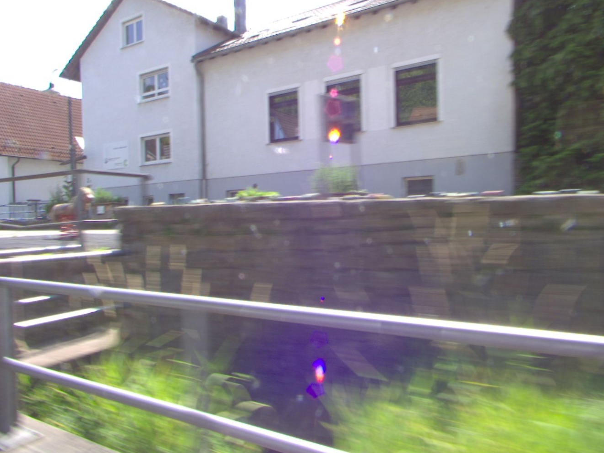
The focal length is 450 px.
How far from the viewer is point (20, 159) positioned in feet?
86.6

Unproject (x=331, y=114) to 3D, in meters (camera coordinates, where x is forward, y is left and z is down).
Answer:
(5.02, -0.34, -1.21)

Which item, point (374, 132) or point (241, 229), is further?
point (374, 132)

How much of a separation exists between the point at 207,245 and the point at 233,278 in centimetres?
39

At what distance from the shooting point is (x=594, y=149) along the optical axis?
10095mm

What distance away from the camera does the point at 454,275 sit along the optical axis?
3.87 m

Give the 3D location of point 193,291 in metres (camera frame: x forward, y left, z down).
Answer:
(4.33, 1.03, 0.60)

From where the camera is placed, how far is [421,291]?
3.92m

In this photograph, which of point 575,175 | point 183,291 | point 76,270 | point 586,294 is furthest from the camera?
point 575,175

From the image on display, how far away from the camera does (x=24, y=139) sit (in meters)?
27.4

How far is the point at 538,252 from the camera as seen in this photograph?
3.78 m

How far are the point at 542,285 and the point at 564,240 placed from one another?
41 cm

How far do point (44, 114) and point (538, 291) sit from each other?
33513 millimetres

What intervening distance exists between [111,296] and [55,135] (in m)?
28.3

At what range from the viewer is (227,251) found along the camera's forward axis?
169 inches

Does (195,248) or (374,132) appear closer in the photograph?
(195,248)

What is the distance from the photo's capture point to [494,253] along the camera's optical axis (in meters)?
3.80

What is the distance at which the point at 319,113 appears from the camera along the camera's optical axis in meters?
4.92

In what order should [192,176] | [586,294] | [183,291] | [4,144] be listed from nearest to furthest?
[586,294] < [183,291] < [192,176] < [4,144]

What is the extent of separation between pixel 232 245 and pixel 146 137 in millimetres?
17756

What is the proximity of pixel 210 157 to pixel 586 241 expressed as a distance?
1630 cm

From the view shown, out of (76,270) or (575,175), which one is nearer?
(76,270)

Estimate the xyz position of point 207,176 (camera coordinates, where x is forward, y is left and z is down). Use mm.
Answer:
(18660, 3860, -1968)
